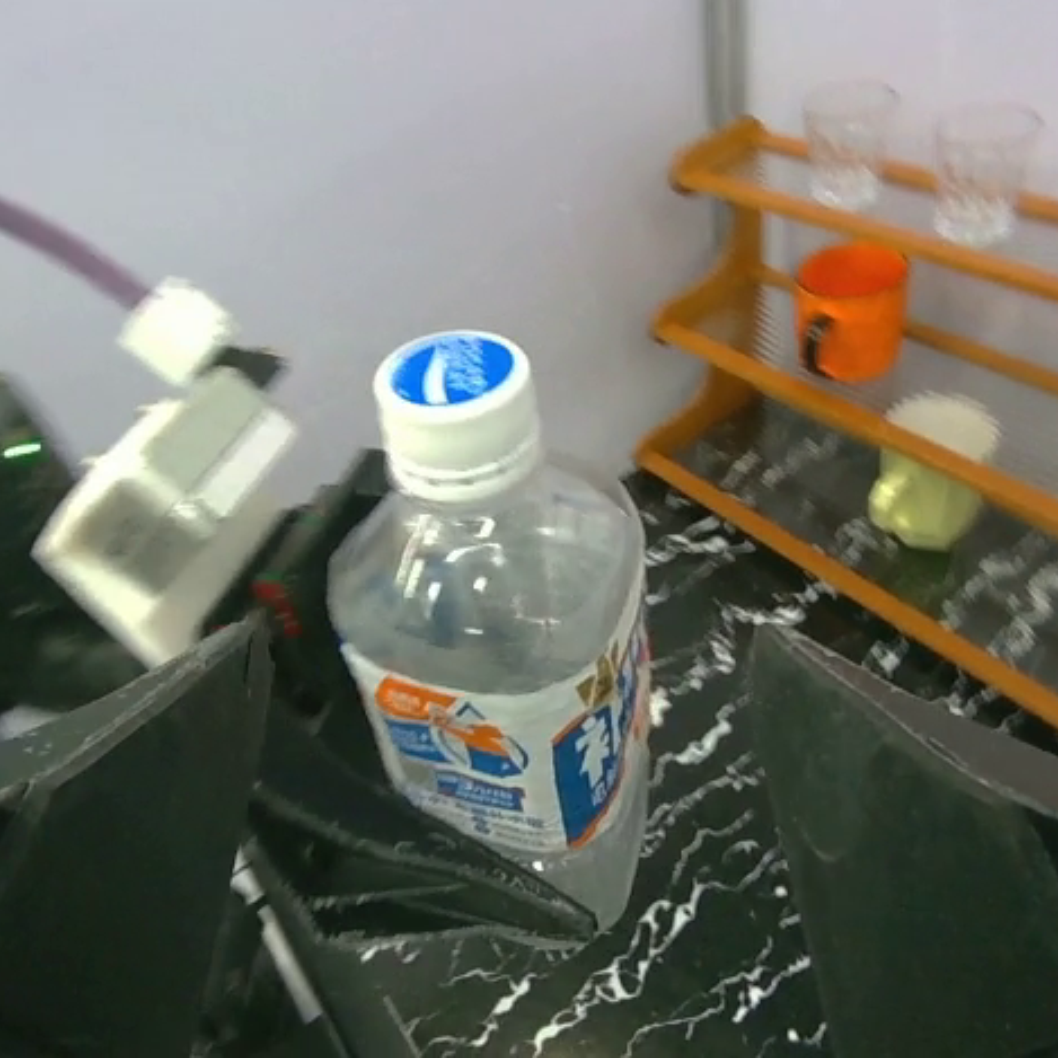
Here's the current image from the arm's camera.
depth reading for the bottle at pixel 488,589 (centimetres)	18.1
the white cap at pixel 452,391 aperture needed (centimetres)	3.0
the white cap at pixel 452,391 depth (from camera) (centimetres)	16.5
